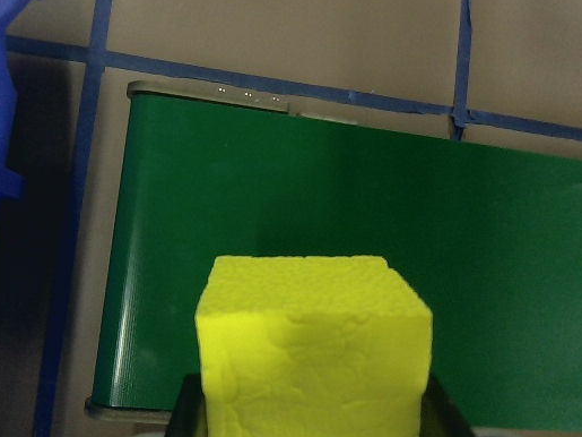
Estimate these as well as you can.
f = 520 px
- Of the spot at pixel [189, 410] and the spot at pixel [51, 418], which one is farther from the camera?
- That's the spot at pixel [51, 418].
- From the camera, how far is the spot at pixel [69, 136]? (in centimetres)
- Depth: 30.8 cm.
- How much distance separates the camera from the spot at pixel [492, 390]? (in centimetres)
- That's 27.7 cm.
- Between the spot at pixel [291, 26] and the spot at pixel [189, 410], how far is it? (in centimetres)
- About 27.7 cm.
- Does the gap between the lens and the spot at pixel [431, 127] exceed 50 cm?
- no
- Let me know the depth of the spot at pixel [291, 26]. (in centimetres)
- Depth: 34.3 cm.
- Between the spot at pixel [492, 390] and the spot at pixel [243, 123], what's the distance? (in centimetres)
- I get 18.7 cm.
